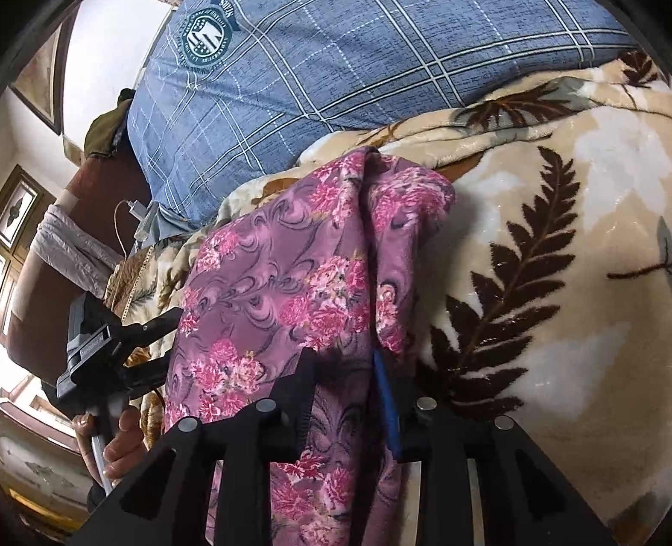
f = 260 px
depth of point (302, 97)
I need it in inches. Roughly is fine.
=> About 10 inches from the camera.
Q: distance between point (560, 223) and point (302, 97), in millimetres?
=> My estimate is 293 millimetres.
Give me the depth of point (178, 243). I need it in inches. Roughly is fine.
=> I'd say 20 inches.
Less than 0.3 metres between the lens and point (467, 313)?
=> Yes
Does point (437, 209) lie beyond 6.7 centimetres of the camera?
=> Yes
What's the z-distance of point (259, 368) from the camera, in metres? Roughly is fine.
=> Roughly 0.13 metres.
